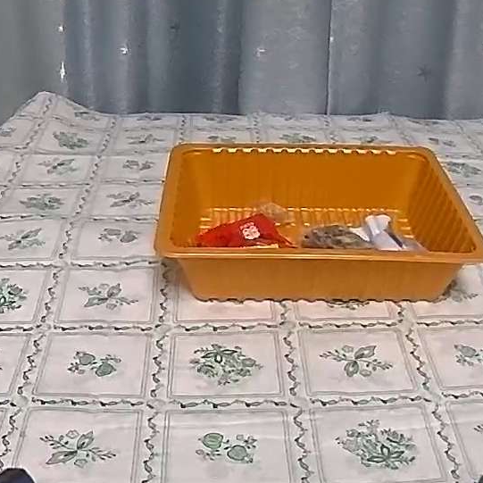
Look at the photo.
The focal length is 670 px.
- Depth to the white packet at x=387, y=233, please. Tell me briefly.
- Somewhere near 62.0 cm.
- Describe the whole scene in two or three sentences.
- A ribbed orange tray stands on a table covered with a white cloth that has a green floral pattern in squares. Inside the tray are a red packet and some grey and white items. A blue-grey curtain hangs behind the table.
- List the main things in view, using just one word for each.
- Tray, packet, tablecloth, curtain
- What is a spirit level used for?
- Checking that a surface is level
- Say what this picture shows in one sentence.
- An orange plastic tray holding a few small items, one of them bright red, sits on a table covered with a floral cloth.
